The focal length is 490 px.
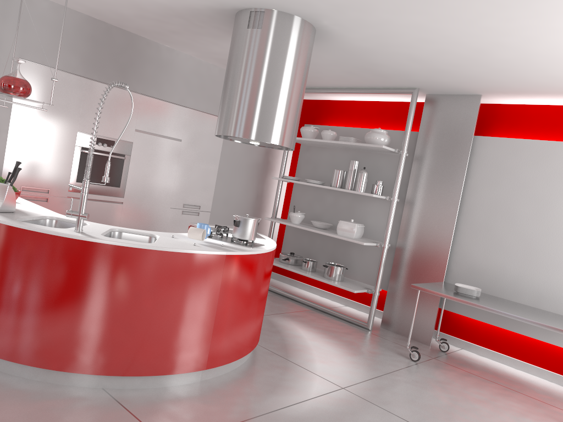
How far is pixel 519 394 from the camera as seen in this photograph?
4.07 metres

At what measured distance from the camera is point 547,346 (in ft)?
15.2

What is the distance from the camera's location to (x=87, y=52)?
15.2 ft

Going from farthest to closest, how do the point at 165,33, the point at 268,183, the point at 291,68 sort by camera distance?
the point at 268,183 > the point at 165,33 > the point at 291,68

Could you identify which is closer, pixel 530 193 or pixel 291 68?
pixel 291 68

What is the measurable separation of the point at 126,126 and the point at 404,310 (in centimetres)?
357

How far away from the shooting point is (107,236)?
3101 mm

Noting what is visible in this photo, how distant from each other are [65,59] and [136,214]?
5.61 ft

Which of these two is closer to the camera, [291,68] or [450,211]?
[291,68]

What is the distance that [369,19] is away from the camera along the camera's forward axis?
338 centimetres

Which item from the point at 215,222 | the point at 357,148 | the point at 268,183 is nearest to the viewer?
the point at 357,148

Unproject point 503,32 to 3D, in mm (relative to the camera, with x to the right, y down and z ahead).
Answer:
(1451, -1164, 3182)

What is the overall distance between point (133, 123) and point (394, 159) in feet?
9.45

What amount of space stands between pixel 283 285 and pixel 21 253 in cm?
429

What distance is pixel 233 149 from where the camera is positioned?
617cm

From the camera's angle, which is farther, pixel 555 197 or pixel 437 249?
pixel 437 249

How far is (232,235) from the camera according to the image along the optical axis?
11.8 feet

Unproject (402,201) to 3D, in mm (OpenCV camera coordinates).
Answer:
(1349, -101, 5424)

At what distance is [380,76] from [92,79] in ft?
9.25

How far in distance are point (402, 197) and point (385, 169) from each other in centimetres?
40

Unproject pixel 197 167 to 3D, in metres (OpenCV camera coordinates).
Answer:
(-1.00, -0.51, 5.81)

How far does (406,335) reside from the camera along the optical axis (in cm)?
519

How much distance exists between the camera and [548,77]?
394 centimetres
